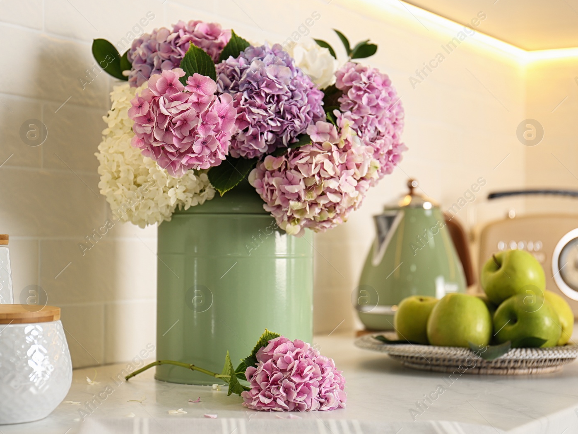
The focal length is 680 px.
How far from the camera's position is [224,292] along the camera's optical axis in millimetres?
767

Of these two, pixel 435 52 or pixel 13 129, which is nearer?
pixel 13 129

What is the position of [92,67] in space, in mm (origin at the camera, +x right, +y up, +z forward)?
(-268, 204, 920)

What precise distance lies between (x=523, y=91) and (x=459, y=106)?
407mm

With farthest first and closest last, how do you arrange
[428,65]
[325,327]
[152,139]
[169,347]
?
1. [428,65]
2. [325,327]
3. [169,347]
4. [152,139]

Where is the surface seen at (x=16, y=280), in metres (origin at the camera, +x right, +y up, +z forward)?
(-0.34, -0.08, 0.84)

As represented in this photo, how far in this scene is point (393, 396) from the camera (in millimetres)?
738

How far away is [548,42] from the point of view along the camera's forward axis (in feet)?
6.07

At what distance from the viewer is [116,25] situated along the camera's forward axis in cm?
95

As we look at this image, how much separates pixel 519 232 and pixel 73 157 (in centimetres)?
109

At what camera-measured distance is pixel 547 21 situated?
166cm

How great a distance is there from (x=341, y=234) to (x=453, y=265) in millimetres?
228

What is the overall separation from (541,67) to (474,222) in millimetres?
529

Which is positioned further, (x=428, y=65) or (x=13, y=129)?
(x=428, y=65)

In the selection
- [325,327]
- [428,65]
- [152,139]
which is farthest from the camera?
[428,65]

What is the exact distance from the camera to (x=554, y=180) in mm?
1960

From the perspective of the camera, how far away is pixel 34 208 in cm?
85

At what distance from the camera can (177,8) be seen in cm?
104

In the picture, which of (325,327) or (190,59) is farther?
(325,327)

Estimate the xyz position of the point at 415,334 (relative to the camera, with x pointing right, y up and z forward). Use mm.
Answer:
(178, -165, 952)

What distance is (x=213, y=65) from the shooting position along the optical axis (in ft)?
2.29

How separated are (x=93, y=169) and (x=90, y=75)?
0.13 metres

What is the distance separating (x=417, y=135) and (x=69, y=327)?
930 mm
